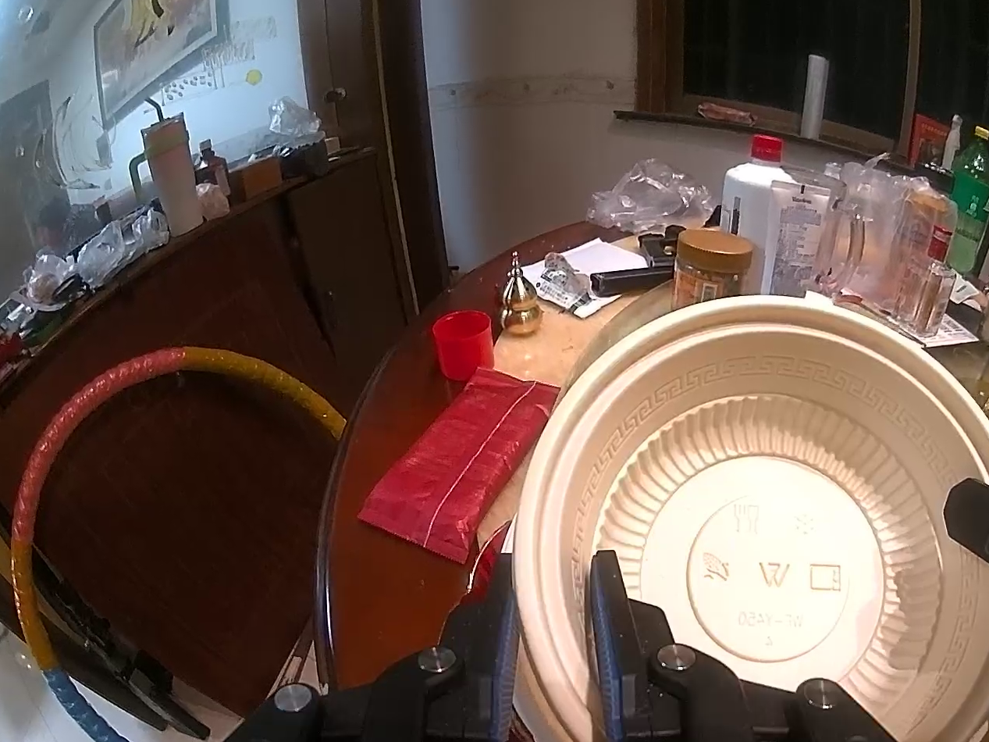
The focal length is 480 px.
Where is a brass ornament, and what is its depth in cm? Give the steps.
Location: (522, 300)
Endpoints: (520, 264), (520, 336)
Span in pixels = 336 - 264 = 72 px
True span ~ 7.2 cm
Distance = focal length * true span / span in pixels = 480 * 7.2 / 72 = 48.0 cm
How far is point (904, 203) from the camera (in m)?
0.383
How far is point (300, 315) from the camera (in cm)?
103.8
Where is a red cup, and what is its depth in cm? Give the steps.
Location: (464, 343)
Endpoints: (435, 349), (493, 343)
Span in pixels = sqrt((493 - 435)**2 + (349 - 343)**2) = 58 px
True span ~ 5.2 cm
Distance = focal length * true span / span in pixels = 480 * 5.2 / 58 = 43.0 cm
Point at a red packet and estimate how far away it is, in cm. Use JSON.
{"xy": [467, 460], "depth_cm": 32.8}
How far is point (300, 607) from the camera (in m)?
1.024
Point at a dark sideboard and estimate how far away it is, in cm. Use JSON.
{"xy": [194, 304], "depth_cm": 72.7}
